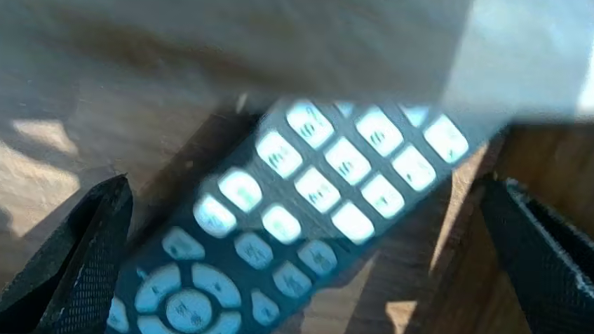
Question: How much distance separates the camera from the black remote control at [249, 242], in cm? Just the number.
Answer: 11.6

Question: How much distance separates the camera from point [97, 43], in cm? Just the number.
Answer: 11.3

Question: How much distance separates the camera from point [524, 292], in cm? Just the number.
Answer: 9.8

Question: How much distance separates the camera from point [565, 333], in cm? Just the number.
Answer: 8.5

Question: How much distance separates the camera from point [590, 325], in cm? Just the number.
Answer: 7.8

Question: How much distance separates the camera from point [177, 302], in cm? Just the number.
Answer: 11.9

